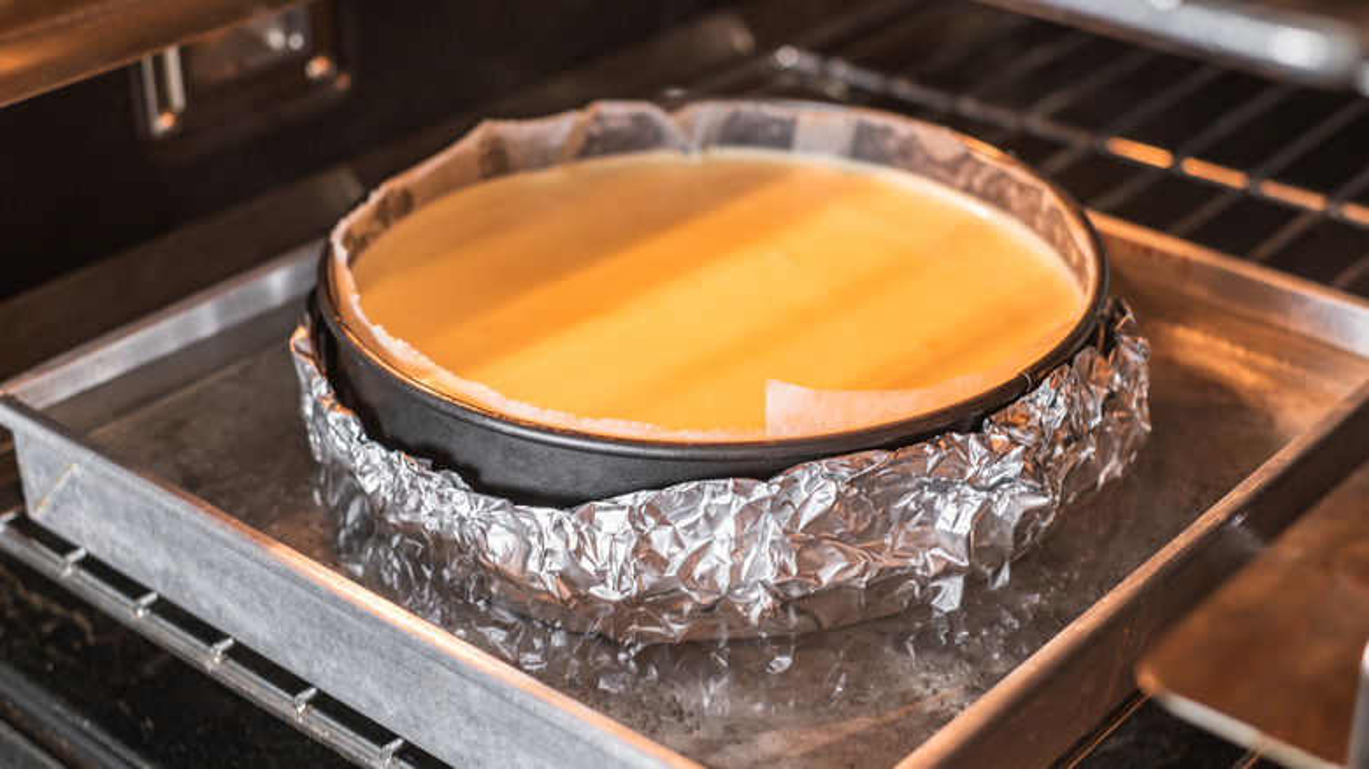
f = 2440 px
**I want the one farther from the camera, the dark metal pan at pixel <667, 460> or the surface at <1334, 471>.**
surface at <1334, 471>

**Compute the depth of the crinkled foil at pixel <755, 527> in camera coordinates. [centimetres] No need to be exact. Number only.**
74

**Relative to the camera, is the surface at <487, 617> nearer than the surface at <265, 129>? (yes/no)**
yes

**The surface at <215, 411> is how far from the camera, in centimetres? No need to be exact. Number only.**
89

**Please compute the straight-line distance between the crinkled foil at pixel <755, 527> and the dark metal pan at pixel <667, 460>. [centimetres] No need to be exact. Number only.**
3

